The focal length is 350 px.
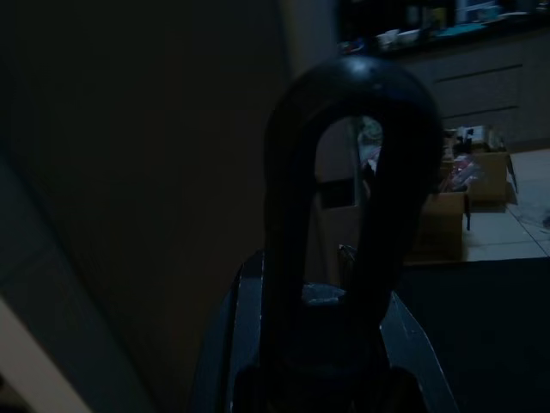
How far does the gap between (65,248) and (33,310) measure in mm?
115

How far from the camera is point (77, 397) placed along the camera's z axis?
666mm

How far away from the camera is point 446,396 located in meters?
0.06

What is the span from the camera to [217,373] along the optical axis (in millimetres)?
63

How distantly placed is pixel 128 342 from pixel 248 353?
31.97 inches

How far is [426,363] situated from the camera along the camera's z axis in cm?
6.5

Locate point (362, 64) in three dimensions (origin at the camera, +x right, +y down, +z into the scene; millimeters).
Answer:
(15, -25, 61)

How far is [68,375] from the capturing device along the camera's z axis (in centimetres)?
64.2

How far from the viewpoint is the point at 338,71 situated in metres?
0.06

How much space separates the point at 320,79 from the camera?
6.3cm

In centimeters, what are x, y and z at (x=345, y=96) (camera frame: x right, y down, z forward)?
(1.2, -1.9, 6.1)

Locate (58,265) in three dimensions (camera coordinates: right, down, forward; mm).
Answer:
(-397, 110, 637)

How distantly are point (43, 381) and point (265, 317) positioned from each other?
2.598 feet

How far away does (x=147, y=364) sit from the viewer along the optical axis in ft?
2.59

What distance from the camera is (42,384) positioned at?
663 millimetres
